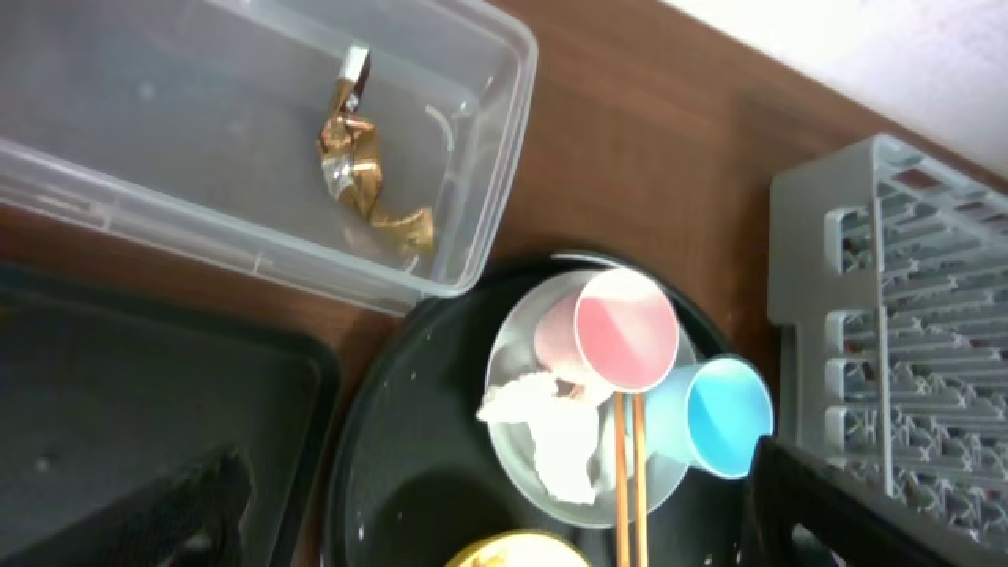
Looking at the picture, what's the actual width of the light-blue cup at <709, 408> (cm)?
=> 8.4
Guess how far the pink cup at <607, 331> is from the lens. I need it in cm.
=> 33.0
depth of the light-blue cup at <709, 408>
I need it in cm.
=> 37.0
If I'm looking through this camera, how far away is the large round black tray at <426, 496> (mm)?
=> 342
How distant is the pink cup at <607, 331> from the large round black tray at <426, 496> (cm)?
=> 16.4
